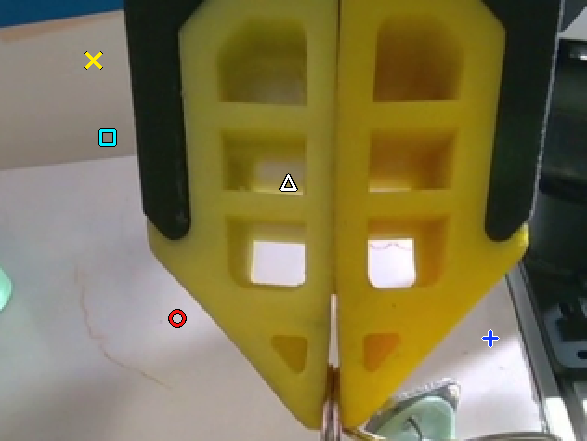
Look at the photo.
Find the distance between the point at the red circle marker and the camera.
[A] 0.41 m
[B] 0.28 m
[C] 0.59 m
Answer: [A]
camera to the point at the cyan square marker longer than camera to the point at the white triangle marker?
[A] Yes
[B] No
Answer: [A]
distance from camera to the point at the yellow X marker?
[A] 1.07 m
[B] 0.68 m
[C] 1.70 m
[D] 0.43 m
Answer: [B]
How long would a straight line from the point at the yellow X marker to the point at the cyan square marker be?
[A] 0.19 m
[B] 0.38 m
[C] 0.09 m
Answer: [C]
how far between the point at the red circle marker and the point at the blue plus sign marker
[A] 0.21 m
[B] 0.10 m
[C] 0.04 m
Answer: [A]
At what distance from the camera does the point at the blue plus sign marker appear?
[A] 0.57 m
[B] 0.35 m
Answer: [B]
